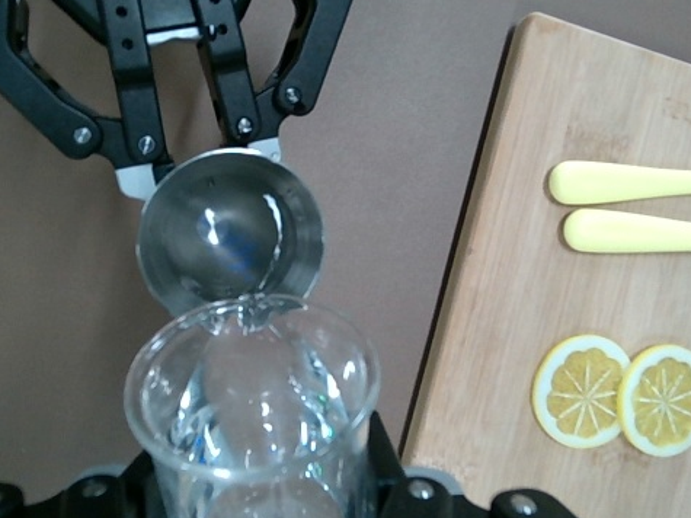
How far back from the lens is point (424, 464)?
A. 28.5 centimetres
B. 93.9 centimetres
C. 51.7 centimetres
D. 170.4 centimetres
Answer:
A
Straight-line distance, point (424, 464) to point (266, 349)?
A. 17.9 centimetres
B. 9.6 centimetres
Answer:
A
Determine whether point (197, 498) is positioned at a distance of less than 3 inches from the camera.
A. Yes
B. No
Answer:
B
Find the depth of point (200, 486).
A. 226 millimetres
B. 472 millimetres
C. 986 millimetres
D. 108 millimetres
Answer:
D
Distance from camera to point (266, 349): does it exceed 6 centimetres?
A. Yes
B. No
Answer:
A
